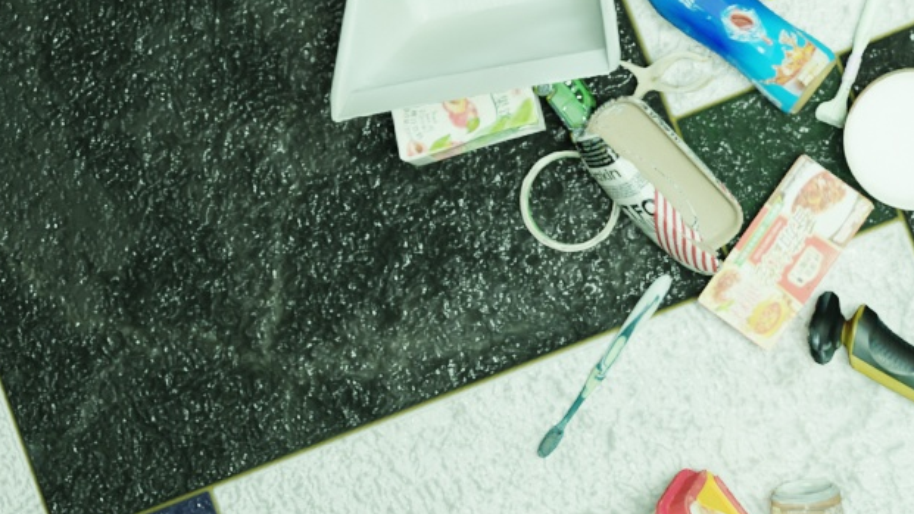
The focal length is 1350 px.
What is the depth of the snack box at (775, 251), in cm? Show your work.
Opposite edges: (840, 178), (733, 328)
True size: about 15.4 cm
Size in pixels = sqrt((840 - 733)^2 + (328 - 178)^2) = 184 px
Depth = focal length * true size / size in pixels = 1350 * 15.4 / 184 = 113.0 cm
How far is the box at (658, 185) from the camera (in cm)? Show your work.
Opposite edges: (590, 114), (720, 253)
True size: about 15.7 cm
Size in pixels = sqrt((720 - 590)^2 + (253 - 114)^2) = 190 px
Depth = focal length * true size / size in pixels = 1350 * 15.7 / 190 = 111.6 cm
